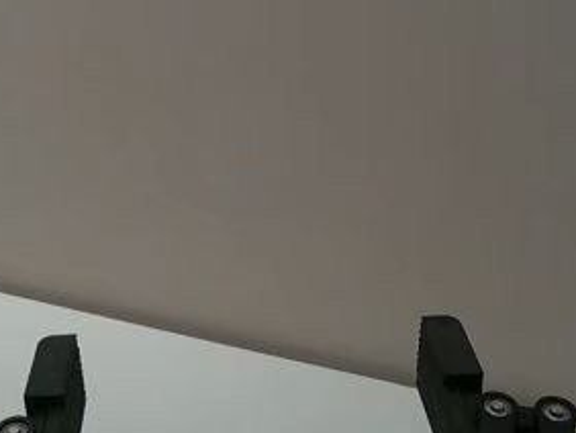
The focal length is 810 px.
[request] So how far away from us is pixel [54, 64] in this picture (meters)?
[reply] Around 0.474 m.
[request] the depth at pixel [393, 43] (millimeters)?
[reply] Estimated at 429 mm.
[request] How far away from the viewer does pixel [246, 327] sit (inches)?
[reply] Somewhere near 20.0 in.
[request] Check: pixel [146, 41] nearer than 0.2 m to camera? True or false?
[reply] false
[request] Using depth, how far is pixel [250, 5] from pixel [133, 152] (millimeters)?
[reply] My estimate is 116 mm.
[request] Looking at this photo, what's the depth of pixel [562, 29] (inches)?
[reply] Estimated at 16.1 in.
